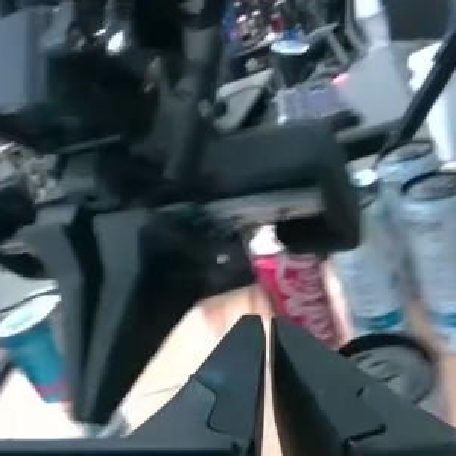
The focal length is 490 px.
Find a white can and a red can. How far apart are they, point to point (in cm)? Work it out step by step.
White can: pixel (438, 209), depth ~ 37.0 cm
Red can: pixel (289, 274), depth ~ 46.3 cm
Offset across the image ~ 11.3 cm
Depth offset = 46.3 - 37.0 = 9.3 cm
Straight-line distance = sqrt(offset across the image**2 + depth offset**2) = sqrt(11.3**2 + 9.3**2) = 14.6 cm
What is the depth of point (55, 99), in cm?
15.5
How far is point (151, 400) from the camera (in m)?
0.467
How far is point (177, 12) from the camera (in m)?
0.214
